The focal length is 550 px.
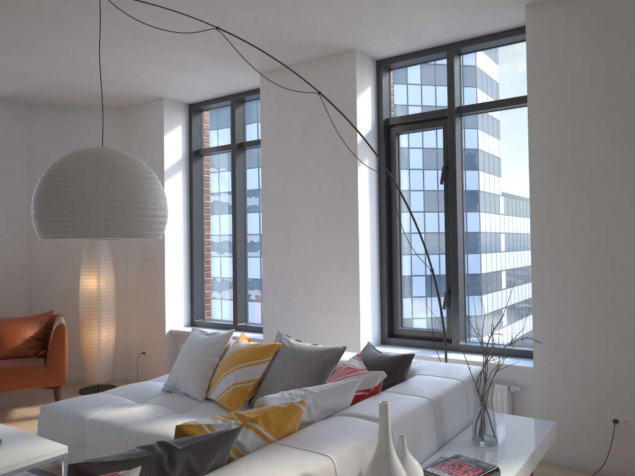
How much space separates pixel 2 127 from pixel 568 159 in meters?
5.34

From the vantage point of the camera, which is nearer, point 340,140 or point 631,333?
point 631,333

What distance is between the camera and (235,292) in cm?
555

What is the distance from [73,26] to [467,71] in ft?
9.66

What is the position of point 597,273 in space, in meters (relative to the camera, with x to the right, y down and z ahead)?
(1.72, 0.22, 3.39)

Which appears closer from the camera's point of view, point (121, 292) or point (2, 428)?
point (2, 428)

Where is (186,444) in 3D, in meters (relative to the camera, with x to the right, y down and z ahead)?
(-0.41, 0.64, 1.71)

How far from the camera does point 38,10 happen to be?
3.61 meters

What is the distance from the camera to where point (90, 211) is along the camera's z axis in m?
2.31

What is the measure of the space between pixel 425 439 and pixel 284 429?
70 cm

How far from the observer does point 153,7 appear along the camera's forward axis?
359 cm

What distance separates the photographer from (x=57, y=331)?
4753mm

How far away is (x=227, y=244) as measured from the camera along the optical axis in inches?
228

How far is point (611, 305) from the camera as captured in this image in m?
3.34

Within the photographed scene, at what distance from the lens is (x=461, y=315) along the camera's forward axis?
4275mm

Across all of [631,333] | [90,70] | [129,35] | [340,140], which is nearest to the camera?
[631,333]

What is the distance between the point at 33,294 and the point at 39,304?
12 cm

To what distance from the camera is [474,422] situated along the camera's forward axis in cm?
253

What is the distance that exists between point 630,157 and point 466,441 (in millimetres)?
1999

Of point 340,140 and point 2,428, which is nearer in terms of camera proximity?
point 2,428

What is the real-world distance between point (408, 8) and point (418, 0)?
0.13 meters

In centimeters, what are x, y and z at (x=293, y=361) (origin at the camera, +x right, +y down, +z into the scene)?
(-15, 74, 332)

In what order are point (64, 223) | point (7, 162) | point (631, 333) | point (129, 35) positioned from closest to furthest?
point (64, 223) → point (631, 333) → point (129, 35) → point (7, 162)
